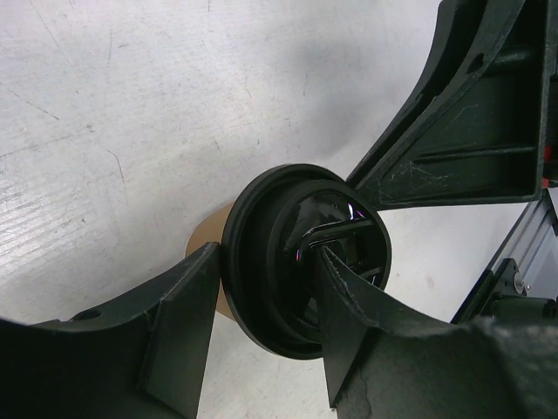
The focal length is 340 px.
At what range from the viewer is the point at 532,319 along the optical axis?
37.4 cm

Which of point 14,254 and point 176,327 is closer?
point 176,327

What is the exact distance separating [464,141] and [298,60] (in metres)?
0.184

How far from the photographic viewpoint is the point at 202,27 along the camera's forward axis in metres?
0.246

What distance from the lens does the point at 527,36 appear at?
0.140 m

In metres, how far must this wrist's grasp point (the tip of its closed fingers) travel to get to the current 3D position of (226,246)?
0.019

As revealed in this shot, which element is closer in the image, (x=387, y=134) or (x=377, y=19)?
(x=387, y=134)

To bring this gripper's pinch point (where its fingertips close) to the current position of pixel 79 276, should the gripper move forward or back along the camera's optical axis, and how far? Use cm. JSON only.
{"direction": "forward", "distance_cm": 3.4}

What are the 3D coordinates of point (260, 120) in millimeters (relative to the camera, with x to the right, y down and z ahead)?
(-13, -72, 266)

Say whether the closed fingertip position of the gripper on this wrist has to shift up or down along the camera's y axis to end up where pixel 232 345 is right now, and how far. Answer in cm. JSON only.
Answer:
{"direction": "down", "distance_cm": 7.1}

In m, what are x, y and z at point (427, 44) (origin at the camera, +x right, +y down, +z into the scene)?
(0.190, -0.214, 0.429)

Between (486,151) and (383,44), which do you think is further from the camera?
(383,44)

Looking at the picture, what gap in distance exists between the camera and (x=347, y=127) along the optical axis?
32.3cm

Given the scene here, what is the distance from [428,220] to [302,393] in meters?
0.232

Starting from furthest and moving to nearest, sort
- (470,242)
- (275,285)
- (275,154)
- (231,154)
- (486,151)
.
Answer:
(470,242), (275,154), (231,154), (486,151), (275,285)

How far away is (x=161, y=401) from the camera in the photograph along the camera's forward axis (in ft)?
0.259

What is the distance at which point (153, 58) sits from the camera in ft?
0.729

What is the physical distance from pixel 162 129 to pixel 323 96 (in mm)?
156

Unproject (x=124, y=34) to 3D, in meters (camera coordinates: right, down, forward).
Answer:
(-0.096, -0.112, 0.213)

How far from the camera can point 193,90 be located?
9.28 inches

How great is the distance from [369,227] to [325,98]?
18.5cm

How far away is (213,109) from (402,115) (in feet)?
0.425

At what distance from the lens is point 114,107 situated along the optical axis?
20.5 centimetres

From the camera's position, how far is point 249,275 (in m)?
0.137

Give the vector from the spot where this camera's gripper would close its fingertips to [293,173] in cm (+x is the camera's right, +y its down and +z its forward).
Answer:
(1.2, -3.5, 0.5)

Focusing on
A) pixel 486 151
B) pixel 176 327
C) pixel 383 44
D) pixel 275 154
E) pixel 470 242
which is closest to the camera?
pixel 176 327

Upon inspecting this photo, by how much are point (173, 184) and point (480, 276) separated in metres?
0.418
